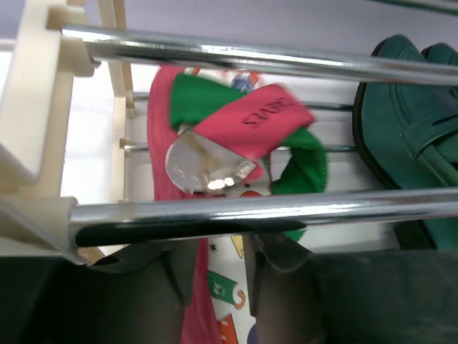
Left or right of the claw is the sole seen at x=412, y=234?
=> Right
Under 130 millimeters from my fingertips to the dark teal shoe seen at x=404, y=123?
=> Nope
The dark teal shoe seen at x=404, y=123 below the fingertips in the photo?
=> Nope
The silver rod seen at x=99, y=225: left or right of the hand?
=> Left
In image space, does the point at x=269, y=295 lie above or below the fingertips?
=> Below
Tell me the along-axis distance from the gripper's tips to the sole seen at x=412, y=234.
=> 0.035 meters
